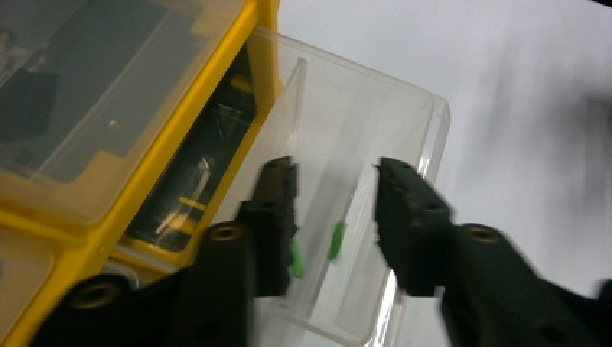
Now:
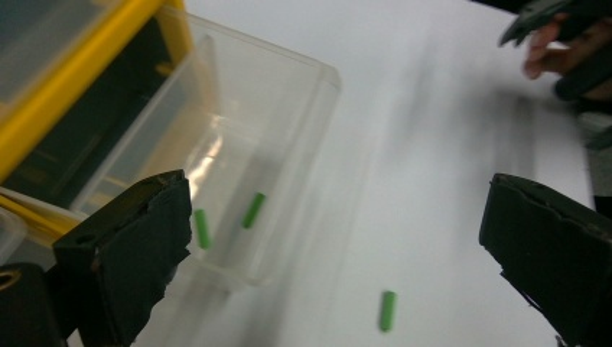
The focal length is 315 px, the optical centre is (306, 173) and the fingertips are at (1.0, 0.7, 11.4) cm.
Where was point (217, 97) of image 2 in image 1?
[298, 115]
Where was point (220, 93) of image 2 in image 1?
[300, 111]
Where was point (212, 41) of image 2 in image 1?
[306, 64]
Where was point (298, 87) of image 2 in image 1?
[394, 114]
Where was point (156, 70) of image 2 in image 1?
[231, 83]
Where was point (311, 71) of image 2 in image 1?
[416, 100]
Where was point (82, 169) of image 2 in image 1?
[162, 190]
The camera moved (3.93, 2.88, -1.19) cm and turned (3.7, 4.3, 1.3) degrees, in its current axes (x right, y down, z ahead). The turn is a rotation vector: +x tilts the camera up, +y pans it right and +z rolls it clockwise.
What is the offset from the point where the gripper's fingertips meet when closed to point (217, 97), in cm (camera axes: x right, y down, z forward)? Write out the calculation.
Match in image 1: (298, 115)
Lens distortion: small
With the camera's turn undone = (298, 115) rotated by (-3.7, -4.3, -1.3) degrees = (273, 136)
Parallax in x = 273 - 217 = 56 px
Pixels from centre = 273 - 306 = -33 px
Depth = (focal length * move right - pixels from centre * move ahead) / parallax = (315 * 3.93 - (-33) * (-1.19)) / 56 = (1237.95 - 39.27) / 56 = 1198.68 / 56 = 21.4 cm
Right of the camera = (x - centre x) * depth / focal length = (217 - 306) * 21.4 / 315 = -6.0 cm
Down from the camera = (y - centre y) * depth / focal length = (97 - 173) * 21.4 / 315 = -5.2 cm
Offset = (right, down, depth) - fingertips = (-6.0, -5.2, 21.4) - (1.0, 0.7, 11.4) = (-7.0, -5.9, 10.0) cm
Between the fingers? no
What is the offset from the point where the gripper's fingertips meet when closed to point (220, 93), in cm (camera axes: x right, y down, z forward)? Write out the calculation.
Match in image 1: (300, 111)
Lens distortion: small
With the camera's turn undone = (300, 111) rotated by (-3.7, -4.3, -1.3) degrees = (275, 132)
Parallax in x = 275 - 220 = 55 px
Pixels from centre = 275 - 306 = -31 px
Depth = (focal length * move right - pixels from centre * move ahead) / parallax = (315 * 3.93 - (-31) * (-1.19)) / 55 = (1237.95 - 36.89) / 55 = 1201.06 / 55 = 21.8 cm
Right of the camera = (x - centre x) * depth / focal length = (220 - 306) * 21.8 / 315 = -6.0 cm
Down from the camera = (y - centre y) * depth / focal length = (93 - 173) * 21.8 / 315 = -5.5 cm
Offset = (right, down, depth) - fingertips = (-6.0, -5.5, 21.8) - (1.0, 0.7, 11.4) = (-7.0, -6.2, 10.4) cm
Between the fingers? no
